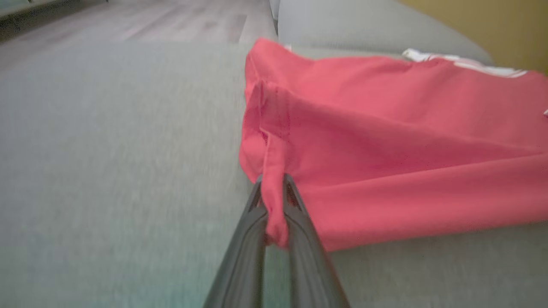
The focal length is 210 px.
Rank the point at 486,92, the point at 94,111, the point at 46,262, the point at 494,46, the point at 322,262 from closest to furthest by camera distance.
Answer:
the point at 322,262 < the point at 46,262 < the point at 94,111 < the point at 486,92 < the point at 494,46

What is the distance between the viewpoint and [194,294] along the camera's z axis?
9.3 cm

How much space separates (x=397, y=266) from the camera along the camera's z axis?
0.106m

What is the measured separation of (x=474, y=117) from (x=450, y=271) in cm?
14.2

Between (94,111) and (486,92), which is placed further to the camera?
(486,92)

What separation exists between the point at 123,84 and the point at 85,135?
3.14 inches

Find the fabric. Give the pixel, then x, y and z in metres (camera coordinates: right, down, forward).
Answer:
[274, 205], at (0.000, 0.017, 0.083)

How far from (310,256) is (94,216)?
4.70 inches

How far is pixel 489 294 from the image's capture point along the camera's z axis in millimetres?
99

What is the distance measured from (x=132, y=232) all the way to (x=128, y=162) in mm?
51

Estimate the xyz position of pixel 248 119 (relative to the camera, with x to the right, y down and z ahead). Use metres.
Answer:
(-0.018, -0.030, 0.144)

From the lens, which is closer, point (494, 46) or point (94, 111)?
point (94, 111)

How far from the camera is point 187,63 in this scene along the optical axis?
24.4 centimetres

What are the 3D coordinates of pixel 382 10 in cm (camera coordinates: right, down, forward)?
(33.3, -47.1, 62.6)

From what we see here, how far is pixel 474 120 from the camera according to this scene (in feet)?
0.556

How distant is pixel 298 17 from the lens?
2.169ft

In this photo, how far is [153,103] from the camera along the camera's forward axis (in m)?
0.181

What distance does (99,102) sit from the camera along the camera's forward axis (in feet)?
0.593
